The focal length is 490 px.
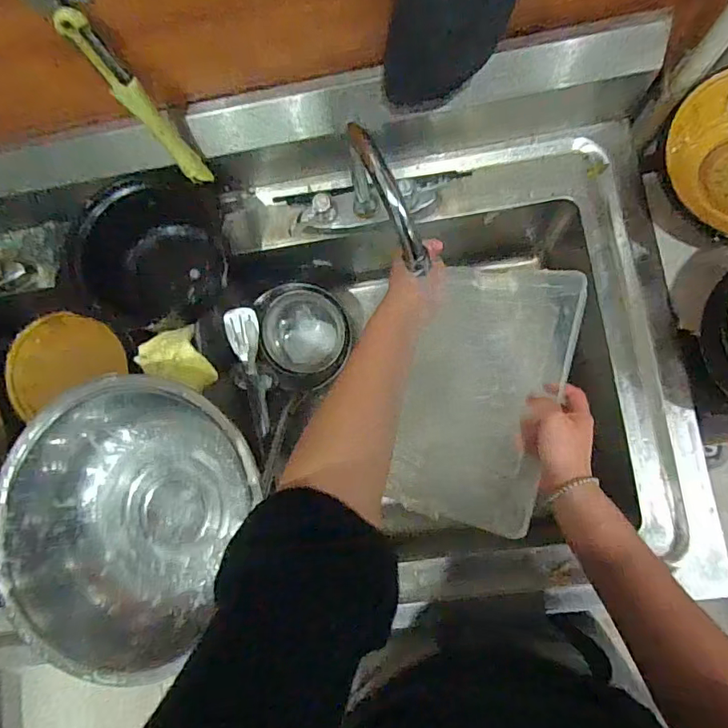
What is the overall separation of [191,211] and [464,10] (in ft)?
1.25

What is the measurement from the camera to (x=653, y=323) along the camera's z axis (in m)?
0.56

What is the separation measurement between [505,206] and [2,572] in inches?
27.60

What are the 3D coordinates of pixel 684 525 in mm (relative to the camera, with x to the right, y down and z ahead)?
(348, 176, 522)

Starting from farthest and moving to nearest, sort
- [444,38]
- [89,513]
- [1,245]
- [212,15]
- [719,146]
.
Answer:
[1,245] > [89,513] > [719,146] > [212,15] > [444,38]

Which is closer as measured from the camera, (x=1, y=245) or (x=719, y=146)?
(x=719, y=146)

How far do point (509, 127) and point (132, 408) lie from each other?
575 millimetres

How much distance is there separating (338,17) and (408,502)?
498mm

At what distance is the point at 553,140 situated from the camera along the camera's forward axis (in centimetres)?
60.4

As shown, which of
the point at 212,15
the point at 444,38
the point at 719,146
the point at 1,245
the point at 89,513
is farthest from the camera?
the point at 1,245

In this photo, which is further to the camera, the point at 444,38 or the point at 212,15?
the point at 212,15

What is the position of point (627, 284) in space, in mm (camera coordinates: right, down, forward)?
(306, -91, 565)

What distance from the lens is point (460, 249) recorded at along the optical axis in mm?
636

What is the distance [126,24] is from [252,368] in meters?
0.39

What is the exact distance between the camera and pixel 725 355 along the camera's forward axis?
1.687ft

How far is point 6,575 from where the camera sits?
52.7 centimetres

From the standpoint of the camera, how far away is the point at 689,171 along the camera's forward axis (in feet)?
1.79

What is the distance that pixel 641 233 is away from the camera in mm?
573

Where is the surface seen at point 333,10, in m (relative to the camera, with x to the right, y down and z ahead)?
(-0.029, -0.345, 0.493)

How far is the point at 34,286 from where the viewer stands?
2.240 ft

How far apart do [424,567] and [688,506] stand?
296 mm

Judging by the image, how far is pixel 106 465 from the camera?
2.005ft

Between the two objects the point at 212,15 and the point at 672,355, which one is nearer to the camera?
the point at 212,15
